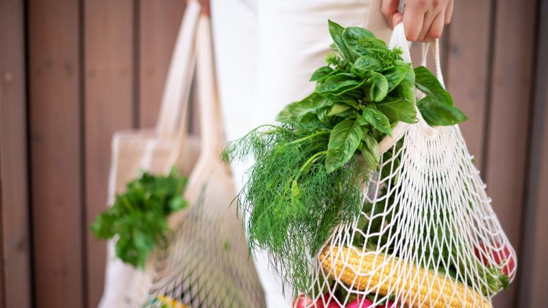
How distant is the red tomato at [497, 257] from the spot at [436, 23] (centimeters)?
28.0 centimeters.

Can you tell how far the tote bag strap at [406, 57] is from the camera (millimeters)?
397 millimeters.

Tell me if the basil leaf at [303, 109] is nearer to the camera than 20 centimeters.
No.

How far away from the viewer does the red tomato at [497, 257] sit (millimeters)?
495 millimeters.

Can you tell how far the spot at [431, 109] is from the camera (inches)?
16.9 inches.

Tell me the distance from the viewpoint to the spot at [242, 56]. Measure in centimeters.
64.8 centimeters.

